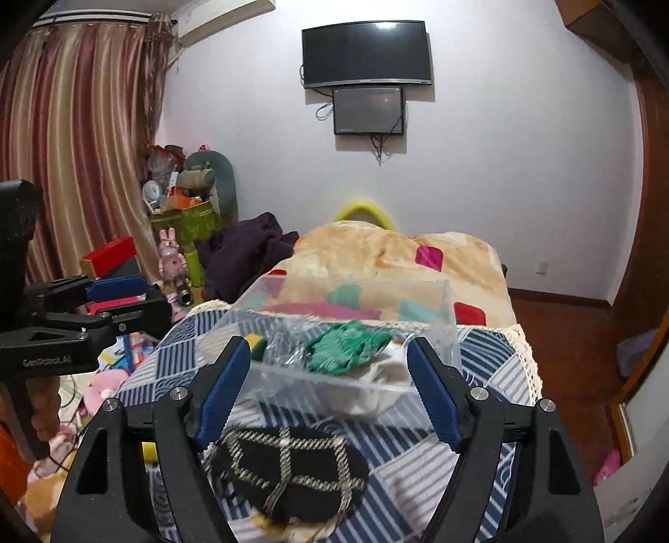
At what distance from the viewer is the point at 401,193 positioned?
1393 mm

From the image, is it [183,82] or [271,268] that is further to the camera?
[183,82]

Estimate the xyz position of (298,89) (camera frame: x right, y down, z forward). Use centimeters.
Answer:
(-17.2, -113.5, 125.3)

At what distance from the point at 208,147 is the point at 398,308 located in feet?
6.162

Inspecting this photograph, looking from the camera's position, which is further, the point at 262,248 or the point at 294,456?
the point at 262,248

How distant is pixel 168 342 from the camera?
1.175 ft

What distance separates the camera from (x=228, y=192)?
5.182ft

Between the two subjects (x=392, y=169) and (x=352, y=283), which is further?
(x=392, y=169)

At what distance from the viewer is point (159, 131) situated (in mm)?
1576

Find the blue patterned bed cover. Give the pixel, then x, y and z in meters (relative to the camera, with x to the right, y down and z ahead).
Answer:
(409, 477), at (0.070, 0.169, 0.162)

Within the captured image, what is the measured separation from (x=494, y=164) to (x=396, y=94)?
66.6 cm

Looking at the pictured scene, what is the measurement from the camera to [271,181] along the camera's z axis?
159.0 centimetres

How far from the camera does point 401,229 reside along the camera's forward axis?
149.3 cm

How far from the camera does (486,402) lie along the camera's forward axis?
6.5 centimetres

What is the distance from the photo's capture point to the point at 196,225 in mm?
1464

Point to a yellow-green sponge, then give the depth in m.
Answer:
(256, 345), 0.279 m

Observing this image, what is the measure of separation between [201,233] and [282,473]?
162.0cm

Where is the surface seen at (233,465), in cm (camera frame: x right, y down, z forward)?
(-7.2, 14.5, 15.1)

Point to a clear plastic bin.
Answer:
[450, 334]

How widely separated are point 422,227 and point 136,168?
6.785 ft
